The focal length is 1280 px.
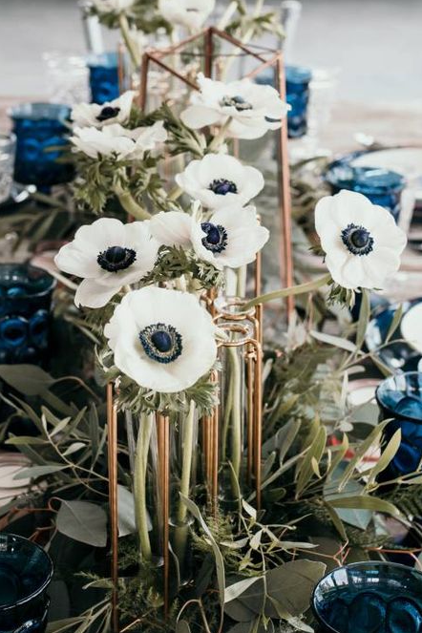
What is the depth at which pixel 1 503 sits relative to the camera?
3.29ft

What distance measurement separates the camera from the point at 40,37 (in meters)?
5.07

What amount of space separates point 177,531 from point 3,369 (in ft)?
0.99

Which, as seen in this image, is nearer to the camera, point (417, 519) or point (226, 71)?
point (417, 519)

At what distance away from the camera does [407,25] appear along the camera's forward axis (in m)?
5.43

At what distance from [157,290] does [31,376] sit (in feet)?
1.40

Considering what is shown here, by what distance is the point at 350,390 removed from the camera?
1.25 m

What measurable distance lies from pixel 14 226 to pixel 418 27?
4017 millimetres

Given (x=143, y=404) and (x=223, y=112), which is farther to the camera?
(x=223, y=112)

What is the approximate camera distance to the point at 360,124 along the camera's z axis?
2250 mm

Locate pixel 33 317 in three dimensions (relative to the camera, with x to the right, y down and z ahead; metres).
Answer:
(-0.17, 0.00, 1.22)

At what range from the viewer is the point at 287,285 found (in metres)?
1.23

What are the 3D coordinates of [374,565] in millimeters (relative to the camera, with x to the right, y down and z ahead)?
(96, 146, 769)

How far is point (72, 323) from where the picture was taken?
1.26m

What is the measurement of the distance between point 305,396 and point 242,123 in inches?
8.7

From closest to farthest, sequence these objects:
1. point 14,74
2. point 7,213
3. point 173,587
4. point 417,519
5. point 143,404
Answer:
point 143,404, point 173,587, point 417,519, point 7,213, point 14,74

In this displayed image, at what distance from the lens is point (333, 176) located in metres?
1.58

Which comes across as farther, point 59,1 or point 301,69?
point 59,1

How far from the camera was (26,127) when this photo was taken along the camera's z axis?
173 centimetres

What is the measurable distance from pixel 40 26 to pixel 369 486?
4.61 meters

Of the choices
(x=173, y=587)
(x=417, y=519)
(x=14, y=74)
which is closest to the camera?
(x=173, y=587)

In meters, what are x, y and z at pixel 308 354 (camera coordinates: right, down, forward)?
(0.08, 0.03, 1.08)

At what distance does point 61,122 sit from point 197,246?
104cm
